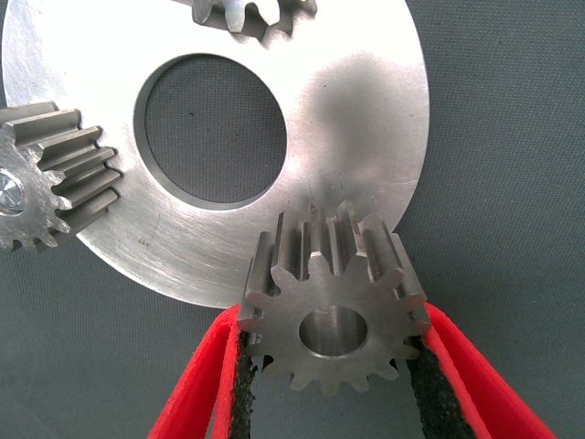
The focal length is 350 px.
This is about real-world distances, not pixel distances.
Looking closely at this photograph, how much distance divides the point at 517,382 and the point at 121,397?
19.6 centimetres

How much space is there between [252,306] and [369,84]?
0.071m

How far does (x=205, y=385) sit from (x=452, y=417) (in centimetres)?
4.8

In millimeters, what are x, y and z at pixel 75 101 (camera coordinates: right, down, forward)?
(-70, -40, 111)

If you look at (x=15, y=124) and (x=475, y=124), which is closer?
(x=15, y=124)

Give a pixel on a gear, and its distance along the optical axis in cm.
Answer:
[248,14], 7.6 cm

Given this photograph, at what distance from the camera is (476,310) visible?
0.142 m

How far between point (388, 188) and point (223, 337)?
70 millimetres

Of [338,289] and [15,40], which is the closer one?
[338,289]

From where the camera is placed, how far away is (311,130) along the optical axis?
11.0 cm

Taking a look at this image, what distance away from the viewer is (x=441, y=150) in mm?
115

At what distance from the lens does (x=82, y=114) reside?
113mm

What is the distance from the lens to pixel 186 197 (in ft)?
0.419

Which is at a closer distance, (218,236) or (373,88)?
(373,88)

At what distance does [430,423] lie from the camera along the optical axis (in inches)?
2.88

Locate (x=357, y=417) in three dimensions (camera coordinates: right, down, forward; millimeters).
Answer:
(33, 98, 178)

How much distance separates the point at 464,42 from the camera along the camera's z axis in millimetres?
101

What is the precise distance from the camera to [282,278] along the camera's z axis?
0.072 metres
